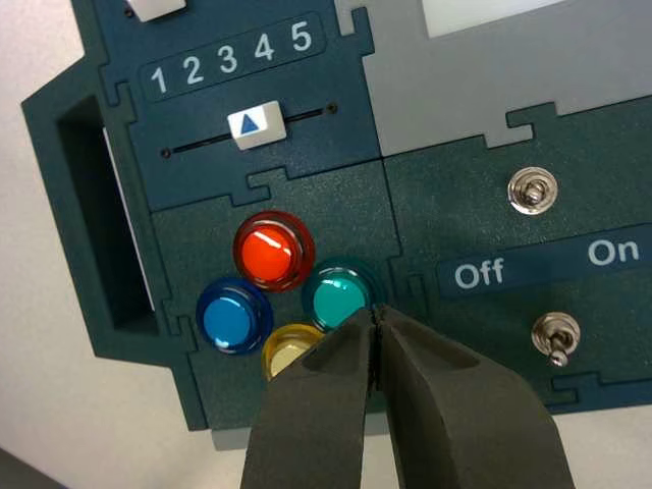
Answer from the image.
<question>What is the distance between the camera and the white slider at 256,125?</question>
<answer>15 cm</answer>
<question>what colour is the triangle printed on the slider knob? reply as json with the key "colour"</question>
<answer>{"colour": "blue"}</answer>
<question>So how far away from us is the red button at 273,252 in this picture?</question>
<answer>17 cm</answer>
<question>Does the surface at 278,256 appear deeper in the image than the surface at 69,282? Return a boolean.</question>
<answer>False</answer>
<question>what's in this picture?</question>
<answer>a dark gripper reaches over a control panel with coloured round buttons, sliders and metal switches.</answer>
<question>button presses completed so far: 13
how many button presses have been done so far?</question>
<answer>13 button presses</answer>
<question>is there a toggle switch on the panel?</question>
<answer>yes, there are metal toggle switches on the right side of the panel.</answer>
